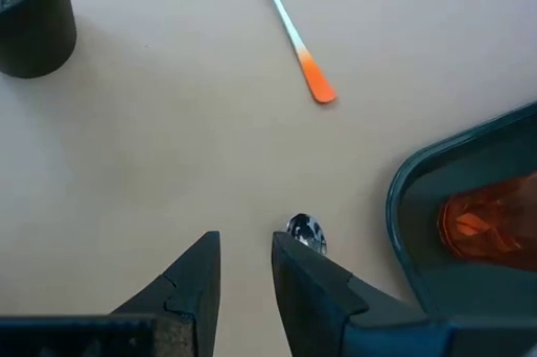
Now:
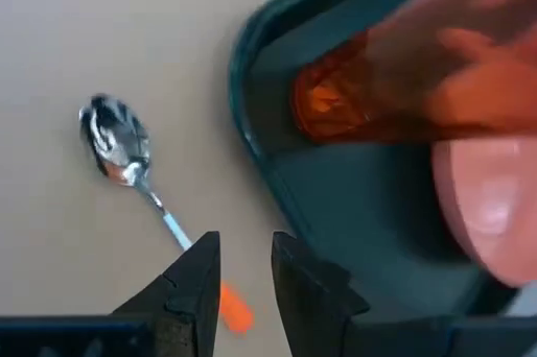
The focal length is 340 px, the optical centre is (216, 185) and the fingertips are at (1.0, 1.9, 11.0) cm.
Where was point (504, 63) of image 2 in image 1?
out of view
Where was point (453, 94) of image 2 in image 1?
out of view
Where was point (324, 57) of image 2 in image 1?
[476, 191]
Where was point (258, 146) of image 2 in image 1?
[406, 256]
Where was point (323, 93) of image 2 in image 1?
[470, 221]
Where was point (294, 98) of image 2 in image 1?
[442, 221]
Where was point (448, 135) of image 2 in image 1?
out of view
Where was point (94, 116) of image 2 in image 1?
[297, 228]
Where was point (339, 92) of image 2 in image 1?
[486, 222]
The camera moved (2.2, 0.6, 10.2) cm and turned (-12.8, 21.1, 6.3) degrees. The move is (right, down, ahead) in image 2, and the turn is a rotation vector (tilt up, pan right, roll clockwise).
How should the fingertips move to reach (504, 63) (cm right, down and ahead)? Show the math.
Match in image 1: out of view, so can't triangulate
Depth ~ 13.1 cm
Right of the camera ~ 11.3 cm
Down from the camera ~ -4.8 cm
From the fingertips = (right, down, depth) - fingertips = (11.3, -4.8, 13.1) - (1.0, 1.9, 11.0) = (10.3, -6.7, 2.1) cm
Between the fingers? no
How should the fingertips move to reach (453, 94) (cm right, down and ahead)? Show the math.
Match in image 1: out of view, so can't triangulate
Depth ~ 14.9 cm
Right of the camera ~ 10.6 cm
Down from the camera ~ -4.1 cm
From the fingertips = (right, down, depth) - fingertips = (10.6, -4.1, 14.9) - (1.0, 1.9, 11.0) = (9.6, -6.0, 3.9) cm
Between the fingers? no
